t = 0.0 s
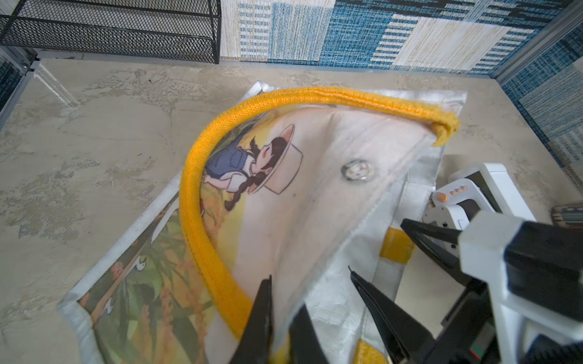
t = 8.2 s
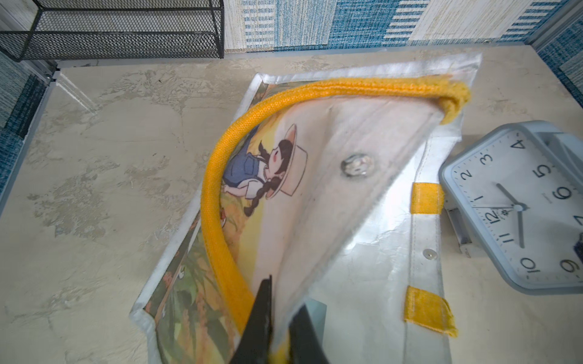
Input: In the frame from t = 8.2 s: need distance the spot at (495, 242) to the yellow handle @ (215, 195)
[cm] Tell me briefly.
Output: About 31.4 centimeters, straight-line.
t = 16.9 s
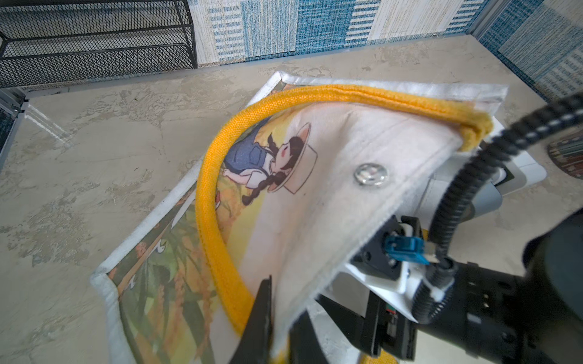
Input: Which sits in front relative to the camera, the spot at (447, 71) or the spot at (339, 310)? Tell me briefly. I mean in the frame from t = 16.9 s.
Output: The spot at (339, 310) is closer to the camera.
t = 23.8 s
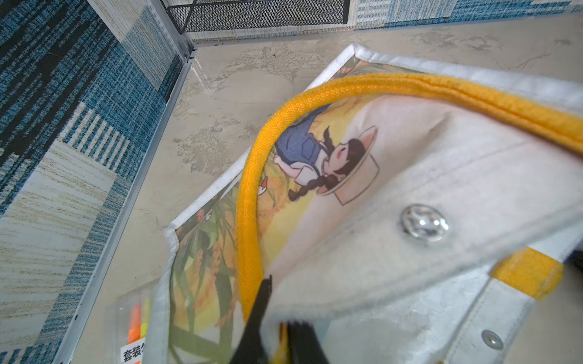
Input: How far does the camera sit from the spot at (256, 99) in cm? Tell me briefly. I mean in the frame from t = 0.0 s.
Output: The depth is 16.0 centimeters.
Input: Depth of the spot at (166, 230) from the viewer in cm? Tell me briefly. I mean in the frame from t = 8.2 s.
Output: The depth is 30.7 centimeters.
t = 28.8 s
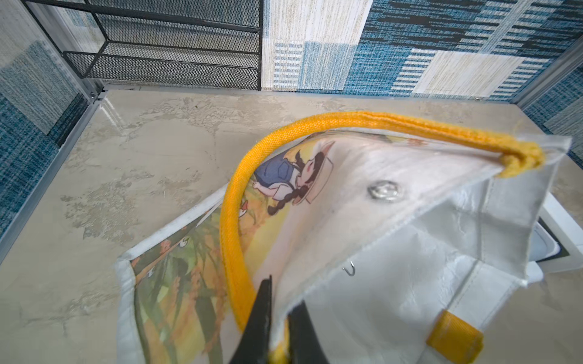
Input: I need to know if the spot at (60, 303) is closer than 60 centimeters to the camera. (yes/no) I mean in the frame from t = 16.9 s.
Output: Yes
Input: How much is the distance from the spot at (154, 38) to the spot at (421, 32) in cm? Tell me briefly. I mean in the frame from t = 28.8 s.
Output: 60.3 centimeters
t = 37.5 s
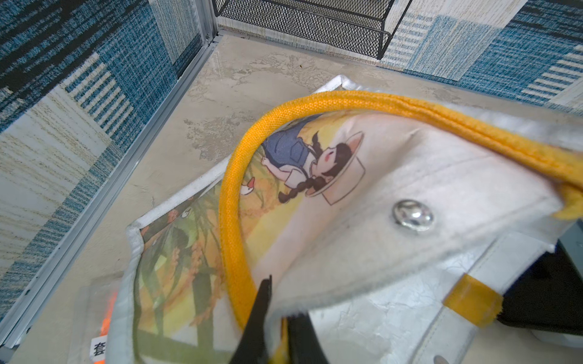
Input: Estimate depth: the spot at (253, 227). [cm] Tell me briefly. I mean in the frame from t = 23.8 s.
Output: I'd say 12.7 centimeters.
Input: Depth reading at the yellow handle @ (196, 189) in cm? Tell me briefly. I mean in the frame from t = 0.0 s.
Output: 14.8 centimeters or so.
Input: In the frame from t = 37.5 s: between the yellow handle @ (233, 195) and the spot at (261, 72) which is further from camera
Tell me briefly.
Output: That would be the spot at (261, 72).
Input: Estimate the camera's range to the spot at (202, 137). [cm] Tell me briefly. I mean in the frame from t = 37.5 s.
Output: Around 36.6 centimeters.
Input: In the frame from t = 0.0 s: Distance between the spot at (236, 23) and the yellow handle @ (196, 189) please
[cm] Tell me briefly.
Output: My estimate is 40.8 centimeters.
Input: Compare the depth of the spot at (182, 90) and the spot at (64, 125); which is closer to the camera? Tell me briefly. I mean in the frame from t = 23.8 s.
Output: The closer one is the spot at (64, 125).
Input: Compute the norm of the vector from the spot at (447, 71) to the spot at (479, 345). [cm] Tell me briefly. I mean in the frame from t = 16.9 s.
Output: 59.8 centimeters
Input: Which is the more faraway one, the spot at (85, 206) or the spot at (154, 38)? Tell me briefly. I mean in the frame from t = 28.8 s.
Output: The spot at (154, 38), by depth.
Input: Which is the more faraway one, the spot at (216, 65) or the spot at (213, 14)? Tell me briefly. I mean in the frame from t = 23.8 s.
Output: The spot at (216, 65).
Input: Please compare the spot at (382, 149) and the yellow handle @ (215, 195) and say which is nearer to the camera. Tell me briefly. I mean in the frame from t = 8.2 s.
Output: That would be the spot at (382, 149).
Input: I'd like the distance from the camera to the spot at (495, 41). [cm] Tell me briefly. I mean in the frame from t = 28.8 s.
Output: 50.1 centimeters.
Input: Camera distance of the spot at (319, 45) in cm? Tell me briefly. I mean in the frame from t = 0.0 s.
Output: I'd say 48.8 centimeters.
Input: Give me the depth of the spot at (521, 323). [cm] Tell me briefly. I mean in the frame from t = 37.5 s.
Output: Roughly 24.1 centimeters.
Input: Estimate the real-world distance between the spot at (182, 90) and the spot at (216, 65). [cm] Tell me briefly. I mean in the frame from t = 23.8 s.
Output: Somewhere around 9.9 centimeters.
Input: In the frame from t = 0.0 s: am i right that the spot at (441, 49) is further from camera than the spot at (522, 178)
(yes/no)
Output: Yes
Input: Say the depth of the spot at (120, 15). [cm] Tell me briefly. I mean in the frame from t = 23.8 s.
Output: It's 39.5 centimeters away.
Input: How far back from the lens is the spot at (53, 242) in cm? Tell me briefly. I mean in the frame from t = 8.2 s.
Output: It's about 29.4 centimeters away.
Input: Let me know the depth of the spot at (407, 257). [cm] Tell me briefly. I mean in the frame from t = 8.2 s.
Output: Close to 25.9 centimeters.
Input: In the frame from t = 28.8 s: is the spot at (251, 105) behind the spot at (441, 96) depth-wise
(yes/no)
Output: No
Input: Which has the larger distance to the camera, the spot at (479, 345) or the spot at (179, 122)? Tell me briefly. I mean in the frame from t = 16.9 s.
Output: I think the spot at (179, 122).
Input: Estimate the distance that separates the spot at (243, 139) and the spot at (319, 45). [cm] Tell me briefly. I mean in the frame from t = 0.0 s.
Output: Estimated: 43.7 centimeters.
